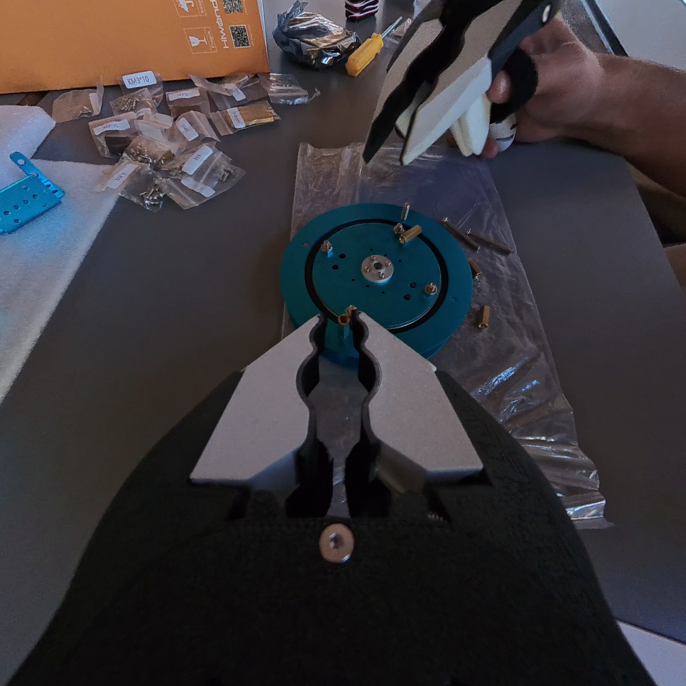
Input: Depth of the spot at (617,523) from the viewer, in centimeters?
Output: About 14.8 cm from the camera.
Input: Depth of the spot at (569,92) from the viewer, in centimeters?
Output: About 22.7 cm from the camera.
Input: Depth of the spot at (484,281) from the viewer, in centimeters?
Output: About 21.0 cm from the camera.
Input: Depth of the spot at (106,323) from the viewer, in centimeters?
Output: About 19.0 cm from the camera.
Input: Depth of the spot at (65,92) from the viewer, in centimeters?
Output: About 29.9 cm from the camera.
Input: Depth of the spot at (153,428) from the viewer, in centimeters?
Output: About 16.3 cm from the camera.
